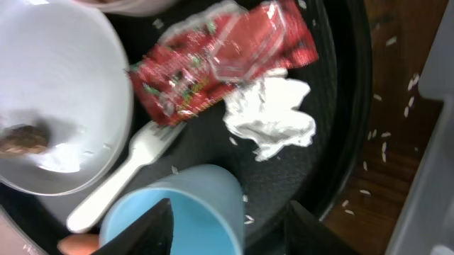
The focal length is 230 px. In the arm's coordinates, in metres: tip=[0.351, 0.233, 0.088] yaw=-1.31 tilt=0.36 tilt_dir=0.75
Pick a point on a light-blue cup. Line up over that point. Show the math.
Light-blue cup: pixel (202, 190)
Where the gripper would land: (246, 157)
Gap right in the picture: about -0.016 m
Gap up in the picture: about -0.001 m
Picture right, in the arm's axes = (cos(yaw), sin(yaw)) = (cos(-1.31), sin(-1.31)) = (0.258, -0.966)
Picture up, in the arm's axes = (-sin(yaw), cos(yaw)) = (0.966, 0.258)
Move = gap right * picture right + gap up * picture up = -0.016 * (0.258, -0.966) + (-0.001) * (0.966, 0.258) = (-0.005, 0.015) m
Goal = tip + move = (0.351, 0.233) + (-0.005, 0.015) = (0.346, 0.248) m
Distance to move = sqrt((-0.005)^2 + 0.015^2) = 0.016 m
Already lined up (within 0.02 m)? 0.016 < 0.02, so yes
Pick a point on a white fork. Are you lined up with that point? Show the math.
White fork: pixel (153, 138)
Where the gripper would land: (246, 157)
Gap right in the picture: about -0.077 m
Gap up in the picture: about 0.014 m
Picture right, in the arm's axes = (cos(yaw), sin(yaw)) = (cos(-1.31), sin(-1.31)) = (0.258, -0.966)
Picture up, in the arm's axes = (-sin(yaw), cos(yaw)) = (0.966, 0.258)
Move = gap right * picture right + gap up * picture up = -0.077 * (0.258, -0.966) + 0.014 * (0.966, 0.258) = (-0.006, 0.078) m
Goal = tip + move = (0.351, 0.233) + (-0.006, 0.078) = (0.345, 0.311) m
Distance to move = sqrt((-0.006)^2 + 0.078^2) = 0.078 m
Lined up (within 0.02 m)? 0.078 >= 0.02, so no
